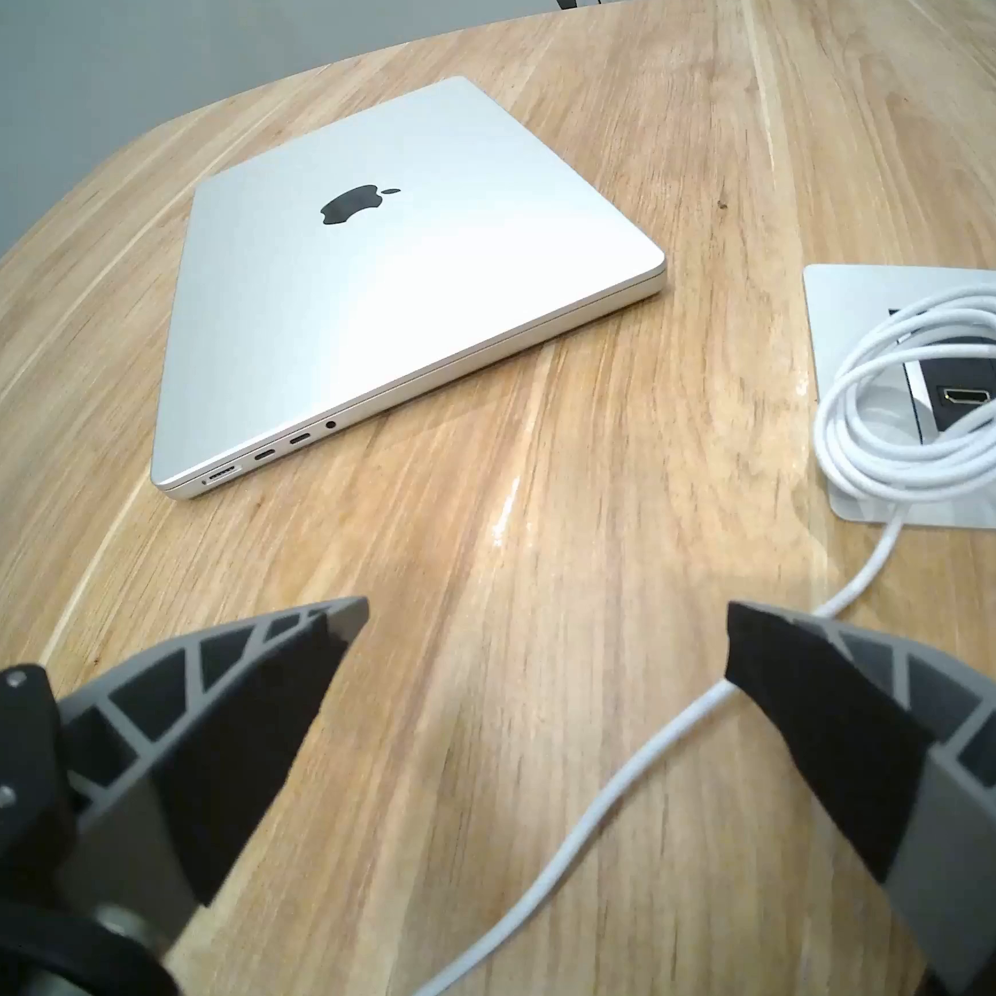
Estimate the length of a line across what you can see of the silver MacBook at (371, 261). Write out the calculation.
Physical size ≈ 21.9 cm
Edges: (166, 353), (574, 172)
Size in the image = sqrt((574 - 166)^2 + (353 - 172)^2) = 446 px
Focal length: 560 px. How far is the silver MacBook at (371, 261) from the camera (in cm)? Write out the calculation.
Depth = focal length * physical size / size in the image = 560 * 21.9 / 446 = 27.5 cm
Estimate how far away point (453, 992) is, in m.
0.107
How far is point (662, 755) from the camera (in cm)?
13.1
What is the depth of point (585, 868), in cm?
11.9
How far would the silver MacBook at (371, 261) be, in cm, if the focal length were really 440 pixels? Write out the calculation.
Depth = focal length * physical size / size in the image = 440 * 21.9 / 446 = 21.6 cm
